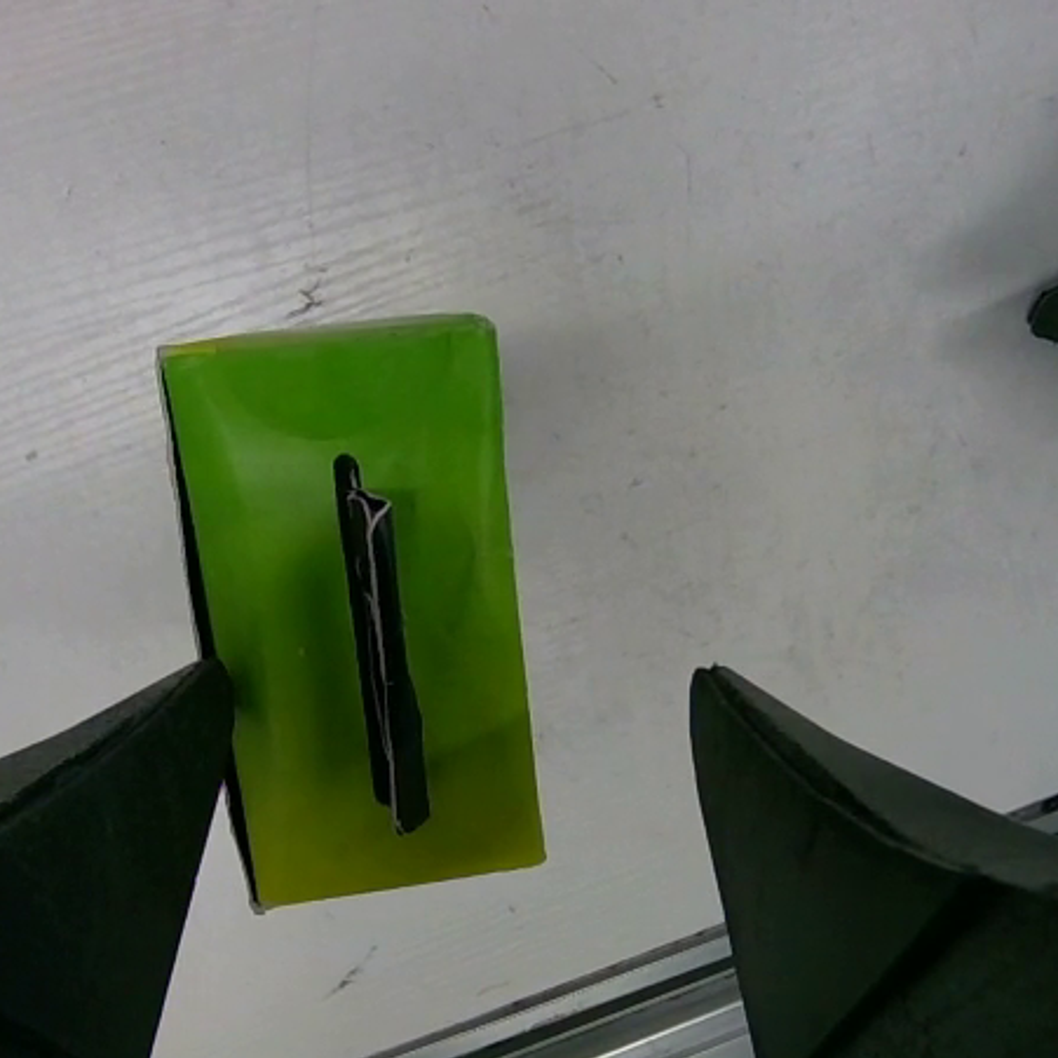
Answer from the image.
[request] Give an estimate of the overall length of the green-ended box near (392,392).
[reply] about 9.4 centimetres
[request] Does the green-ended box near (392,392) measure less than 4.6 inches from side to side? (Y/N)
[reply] Y
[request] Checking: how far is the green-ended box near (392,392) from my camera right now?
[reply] about 14.3 centimetres
